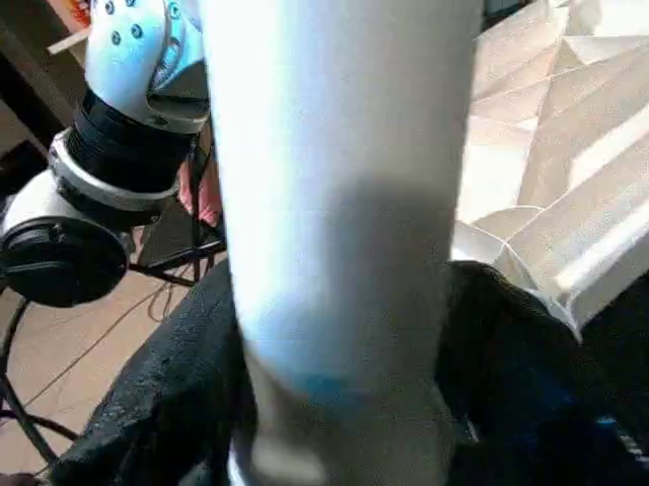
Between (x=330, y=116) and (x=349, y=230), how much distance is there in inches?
0.65

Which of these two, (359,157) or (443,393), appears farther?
(443,393)

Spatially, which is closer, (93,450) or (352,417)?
(93,450)

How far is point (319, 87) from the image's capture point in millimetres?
54

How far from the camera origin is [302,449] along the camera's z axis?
3.01 inches

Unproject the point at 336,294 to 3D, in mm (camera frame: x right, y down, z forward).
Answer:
(2, 8, 64)

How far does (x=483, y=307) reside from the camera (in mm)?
76

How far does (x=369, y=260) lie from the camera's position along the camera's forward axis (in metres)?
0.062

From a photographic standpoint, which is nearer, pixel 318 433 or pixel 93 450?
pixel 93 450

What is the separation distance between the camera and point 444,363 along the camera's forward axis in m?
0.079

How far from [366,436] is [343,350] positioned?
0.021 meters

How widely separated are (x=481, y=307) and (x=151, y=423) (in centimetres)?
5.9

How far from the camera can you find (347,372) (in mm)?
70

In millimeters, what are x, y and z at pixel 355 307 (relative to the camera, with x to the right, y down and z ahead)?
(5, 10, 65)

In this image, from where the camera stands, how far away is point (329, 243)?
61mm

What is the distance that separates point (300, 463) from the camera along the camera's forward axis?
0.253 ft
